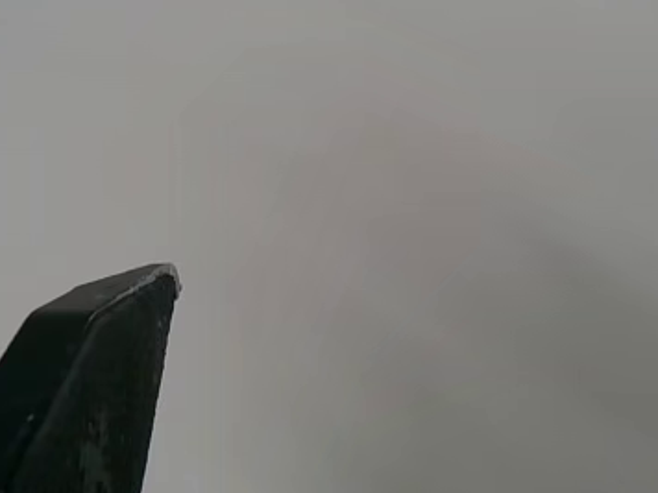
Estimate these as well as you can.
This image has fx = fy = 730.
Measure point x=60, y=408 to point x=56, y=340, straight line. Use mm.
9 mm
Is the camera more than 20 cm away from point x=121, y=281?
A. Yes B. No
B
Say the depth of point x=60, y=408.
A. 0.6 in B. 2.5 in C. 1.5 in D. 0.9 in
B
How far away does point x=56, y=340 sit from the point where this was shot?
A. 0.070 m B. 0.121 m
A
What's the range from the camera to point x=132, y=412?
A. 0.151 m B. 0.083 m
B
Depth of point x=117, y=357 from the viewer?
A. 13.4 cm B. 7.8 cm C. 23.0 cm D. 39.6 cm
B
